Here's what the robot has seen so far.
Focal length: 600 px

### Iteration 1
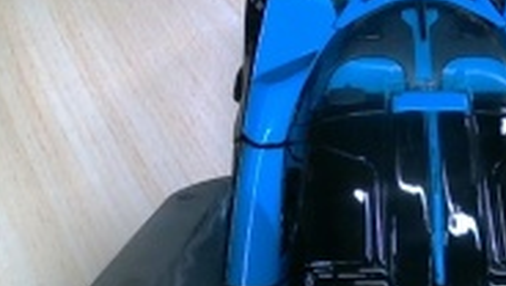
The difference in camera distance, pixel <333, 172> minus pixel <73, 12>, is -8.5 centimetres.
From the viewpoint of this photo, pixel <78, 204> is 13.3 centimetres away.
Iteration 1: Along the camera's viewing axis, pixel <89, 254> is 12.7 centimetres out.

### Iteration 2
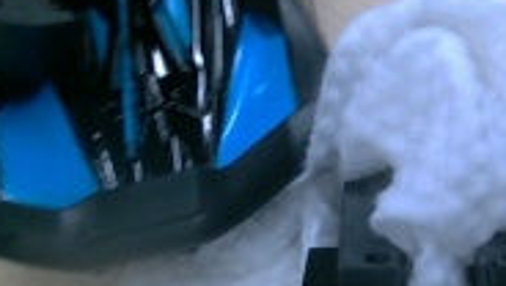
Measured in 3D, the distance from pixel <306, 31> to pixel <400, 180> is 5.2 centimetres.
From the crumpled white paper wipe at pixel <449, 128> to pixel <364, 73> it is 1.7 centimetres.
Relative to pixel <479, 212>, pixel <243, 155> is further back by 3.4 centimetres.
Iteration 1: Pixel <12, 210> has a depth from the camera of 13.6 centimetres.
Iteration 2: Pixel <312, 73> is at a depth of 10.4 centimetres.

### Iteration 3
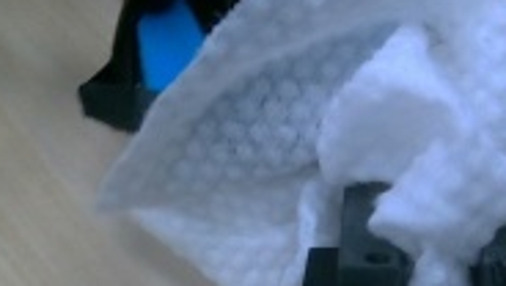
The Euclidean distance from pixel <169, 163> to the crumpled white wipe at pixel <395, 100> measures 3.5 centimetres.

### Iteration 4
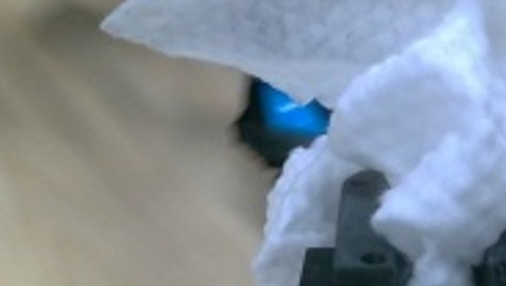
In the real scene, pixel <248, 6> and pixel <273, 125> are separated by 3.6 centimetres, point to point.
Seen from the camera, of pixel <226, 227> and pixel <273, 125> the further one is pixel <226, 227>.
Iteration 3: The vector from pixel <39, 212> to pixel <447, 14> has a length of 10.3 centimetres.

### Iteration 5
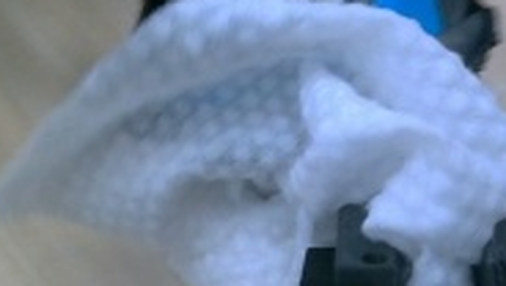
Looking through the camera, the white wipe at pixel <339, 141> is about 6.9 centimetres away.
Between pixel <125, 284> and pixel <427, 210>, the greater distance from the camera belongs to pixel <125, 284>.

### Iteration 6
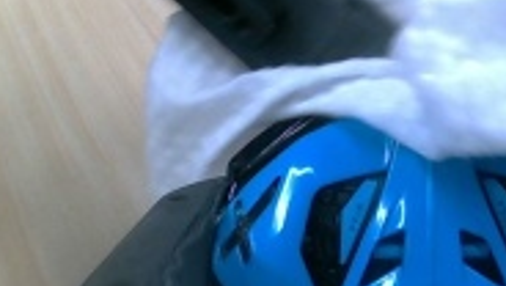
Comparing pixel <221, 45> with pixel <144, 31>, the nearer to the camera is pixel <221, 45>.
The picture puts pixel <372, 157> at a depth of 7.6 centimetres.
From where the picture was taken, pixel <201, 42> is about 10.6 centimetres away.
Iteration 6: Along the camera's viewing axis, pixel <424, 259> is 7.0 centimetres out.
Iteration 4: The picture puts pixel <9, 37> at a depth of 26.8 centimetres.
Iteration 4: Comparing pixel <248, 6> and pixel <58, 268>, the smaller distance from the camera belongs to pixel <248, 6>.
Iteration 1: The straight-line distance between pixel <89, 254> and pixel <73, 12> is 6.7 centimetres.
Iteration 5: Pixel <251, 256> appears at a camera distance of 8.7 centimetres.
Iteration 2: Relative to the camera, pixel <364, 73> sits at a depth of 7.8 centimetres.
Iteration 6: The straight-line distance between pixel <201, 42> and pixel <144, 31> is 21.2 centimetres.
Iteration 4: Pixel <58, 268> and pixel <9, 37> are 11.8 centimetres apart.
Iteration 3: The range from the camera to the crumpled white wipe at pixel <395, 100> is 6.8 centimetres.
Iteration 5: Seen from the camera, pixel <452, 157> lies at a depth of 6.3 centimetres.
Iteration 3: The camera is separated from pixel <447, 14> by 7.2 centimetres.
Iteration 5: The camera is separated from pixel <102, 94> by 8.4 centimetres.
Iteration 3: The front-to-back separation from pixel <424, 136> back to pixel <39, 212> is 7.4 centimetres.
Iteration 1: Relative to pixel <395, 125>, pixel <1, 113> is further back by 7.4 centimetres.
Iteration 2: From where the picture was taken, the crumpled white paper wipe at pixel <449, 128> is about 6.5 centimetres away.
